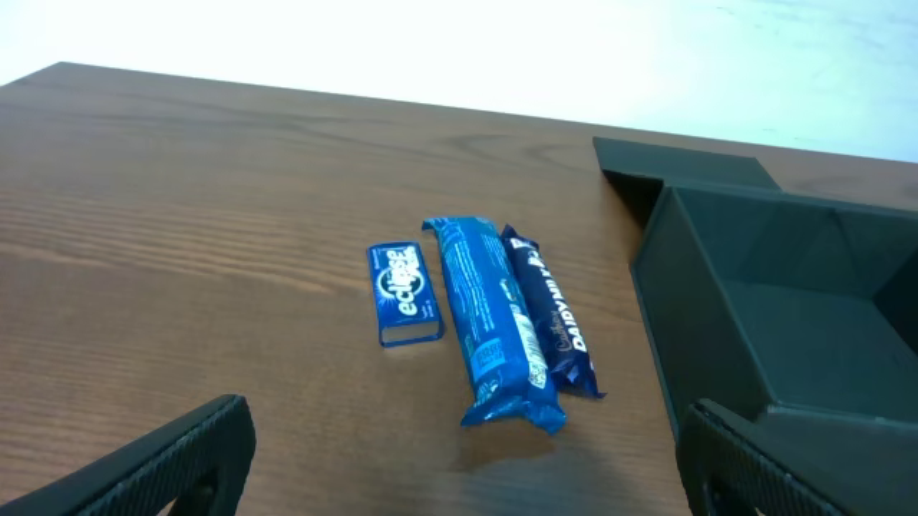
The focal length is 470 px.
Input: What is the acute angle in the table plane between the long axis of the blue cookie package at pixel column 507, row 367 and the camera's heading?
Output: 16°
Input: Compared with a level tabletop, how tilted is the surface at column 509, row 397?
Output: 80°
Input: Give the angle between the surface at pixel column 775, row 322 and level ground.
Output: 0°
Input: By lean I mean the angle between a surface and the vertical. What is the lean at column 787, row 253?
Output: 1°
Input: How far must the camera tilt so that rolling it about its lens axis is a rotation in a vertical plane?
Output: 40°
